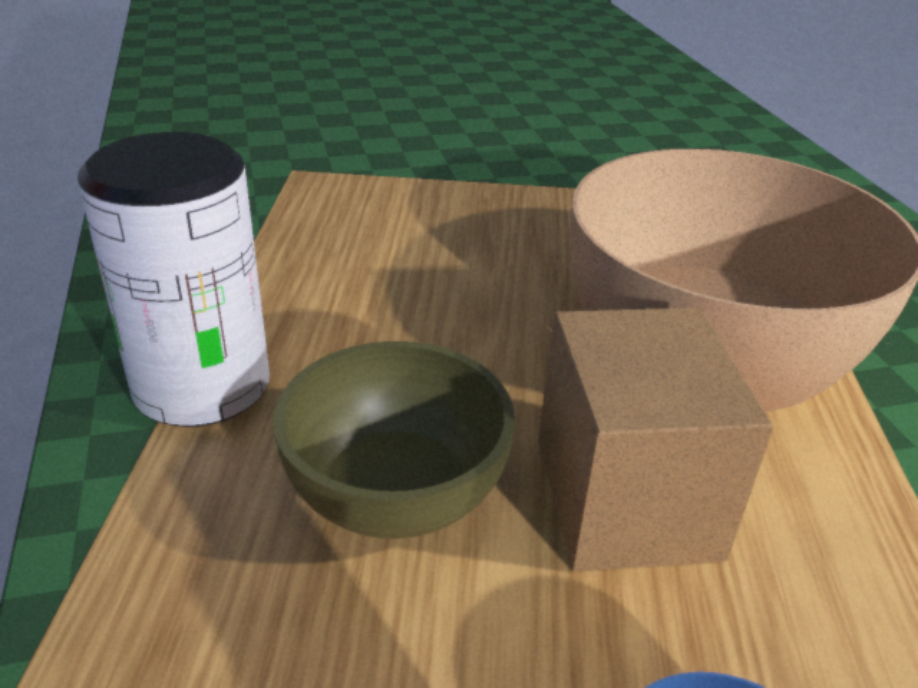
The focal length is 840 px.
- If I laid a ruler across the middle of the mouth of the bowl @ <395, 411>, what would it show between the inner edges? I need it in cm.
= 8.9
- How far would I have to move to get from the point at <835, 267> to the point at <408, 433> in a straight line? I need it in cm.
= 26.9
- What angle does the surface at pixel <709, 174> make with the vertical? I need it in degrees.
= 5
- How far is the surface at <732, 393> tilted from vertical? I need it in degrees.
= 90
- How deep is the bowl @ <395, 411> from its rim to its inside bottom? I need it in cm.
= 3.8
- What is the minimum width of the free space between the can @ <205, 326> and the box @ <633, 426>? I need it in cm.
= 13.5
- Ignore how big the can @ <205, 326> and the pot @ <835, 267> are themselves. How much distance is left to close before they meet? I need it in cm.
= 15.7
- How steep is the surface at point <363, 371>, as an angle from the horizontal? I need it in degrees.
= 82
